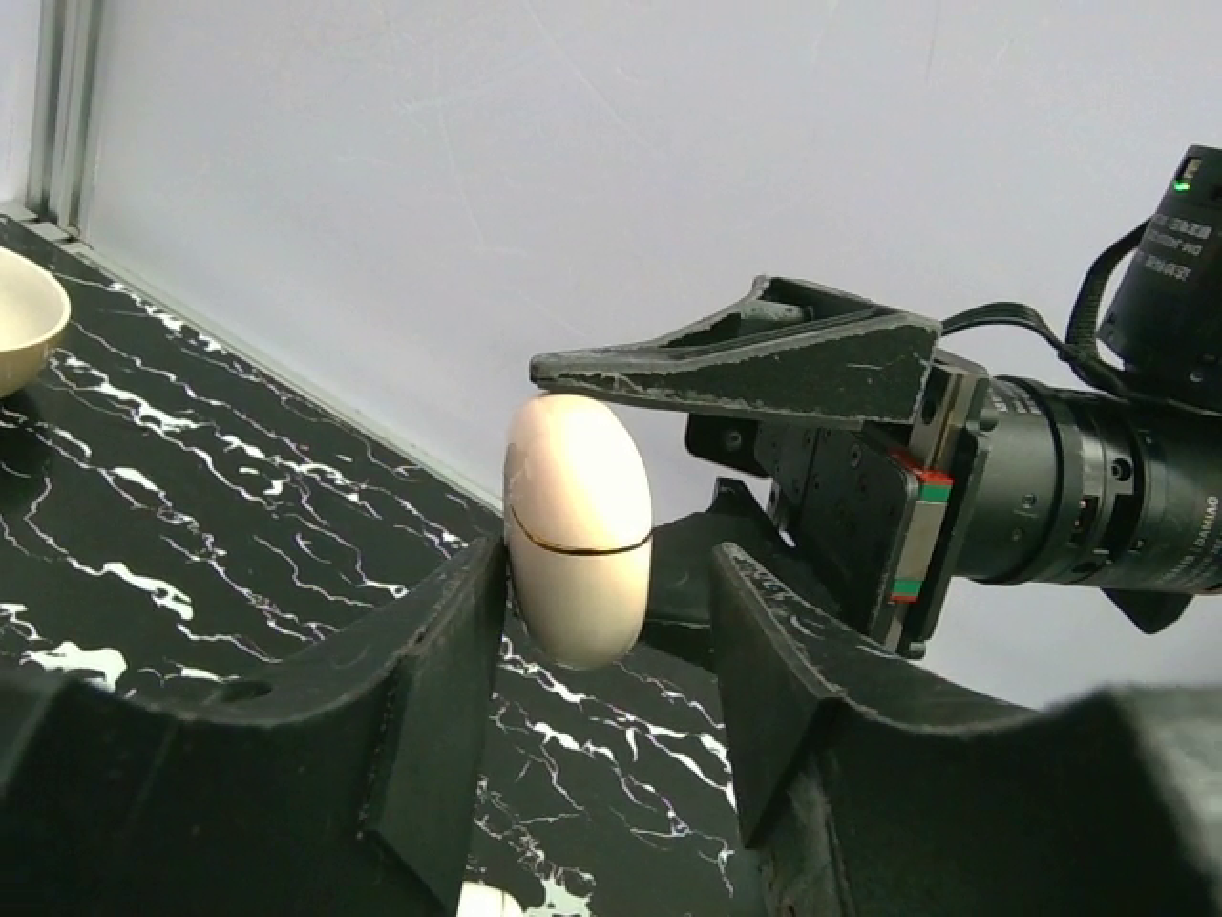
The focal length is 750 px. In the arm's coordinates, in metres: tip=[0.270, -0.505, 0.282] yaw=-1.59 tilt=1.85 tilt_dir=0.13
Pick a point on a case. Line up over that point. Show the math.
Case: pixel (575, 507)
Going straight down, the gripper lands: below the image
Offset right in the image ~ -0.016 m
Offset up in the image ~ -0.018 m (measured parallel to the ground, though from here the point appears above the landing spot)
Image right, in the arm's axes = (cos(yaw), sin(yaw)) = (cos(-1.59), sin(-1.59)) = (-0.019, -1.000)
Image up, in the arm's axes = (-sin(yaw), cos(yaw)) = (1.000, -0.019)
Move = offset right * image right + offset up * image up = -0.016 * (-0.019, -1.000) + (-0.018) * (1.000, -0.019) = (-0.018, 0.016) m
Goal = tip + move = (0.270, -0.505) + (-0.018, 0.016) = (0.252, -0.489) m
Length of the move = sqrt((-0.018)**2 + 0.016**2) = 0.024 m
Already lined up (within 0.02 m)? 0.024 >= 0.02, so no
